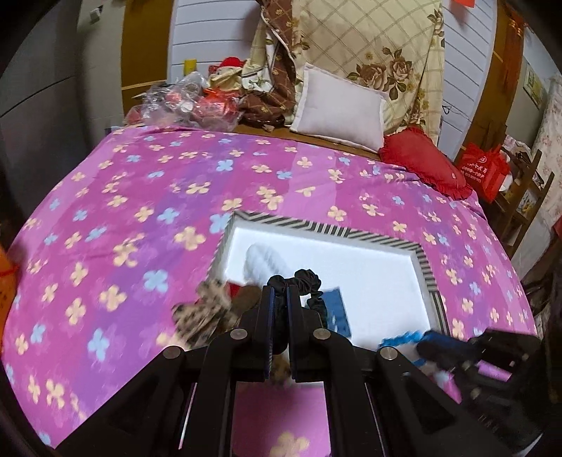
How far is it from the striped box seen at x=337, y=230 over to the red cushion seen at x=423, y=165 (centimetres)?
Answer:
About 59.9 cm apart.
Less than 50 cm from the camera: is that where the striped box seen at x=337, y=230 is?
Answer:
yes
What is the distance between the camera and pixel x=349, y=93 (centimetres)?
Answer:
About 76.8 cm.
whats closer to the camera the red cushion seen at x=423, y=165 or the black scrunchie seen at x=306, y=281
Answer:
The black scrunchie is nearer.
Please tell me the depth of pixel x=244, y=272 as seen from the camera. Give it in centimetres.
Answer:
28.1 cm.
What depth would a depth sensor at the camera report for the pink flowered bedspread seen at x=141, y=211 (centimetres)?
Answer:
That's 33.3 cm.
If I drew a straight line from the black scrunchie seen at x=306, y=281 to the pink flowered bedspread seen at x=141, y=211, how long would it be (centimetres)?
Answer:
~33.8 cm
